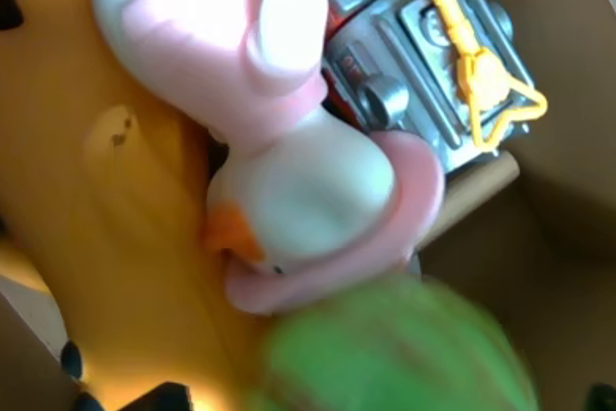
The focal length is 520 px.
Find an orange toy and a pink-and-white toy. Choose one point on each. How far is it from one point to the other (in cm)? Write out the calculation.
Orange toy: at (79, 152), depth ~ 11.9 cm
Pink-and-white toy: at (326, 192), depth ~ 12.3 cm
Offset across the image ~ 5.8 cm
Depth offset = 12.3 - 11.9 = 0.4 cm
Straight-line distance = sqrt(offset across the image**2 + depth offset**2) = sqrt(5.8**2 + 0.4**2) = 5.8 cm
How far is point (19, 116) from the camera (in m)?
0.119
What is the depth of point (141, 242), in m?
0.124
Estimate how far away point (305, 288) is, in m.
0.123
